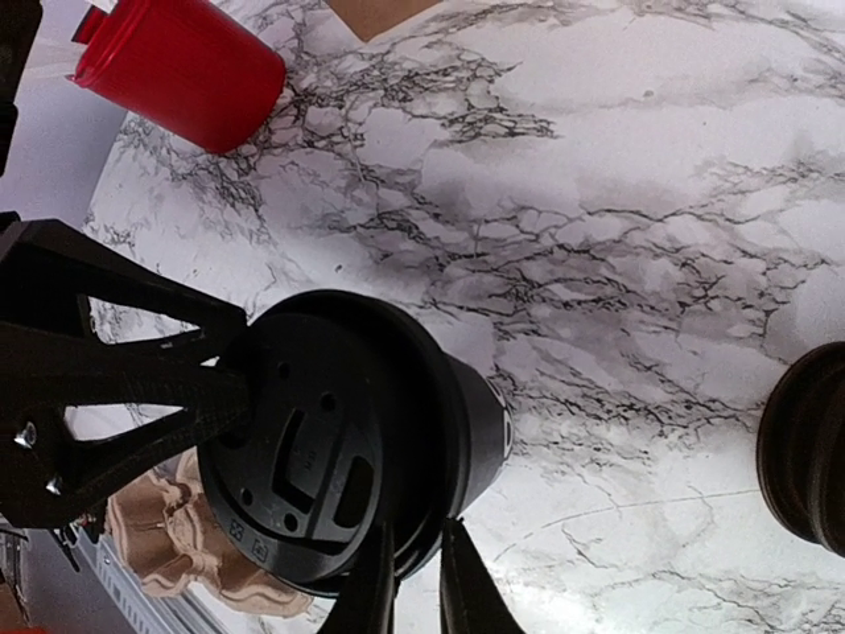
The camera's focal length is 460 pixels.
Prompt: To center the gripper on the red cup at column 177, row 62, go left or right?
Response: Left, no doubt.

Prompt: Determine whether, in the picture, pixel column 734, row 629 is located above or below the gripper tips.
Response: In the picture, pixel column 734, row 629 is below the gripper tips.

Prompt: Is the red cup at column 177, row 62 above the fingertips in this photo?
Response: Yes.

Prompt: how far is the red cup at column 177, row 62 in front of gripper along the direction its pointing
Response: 239 mm more.

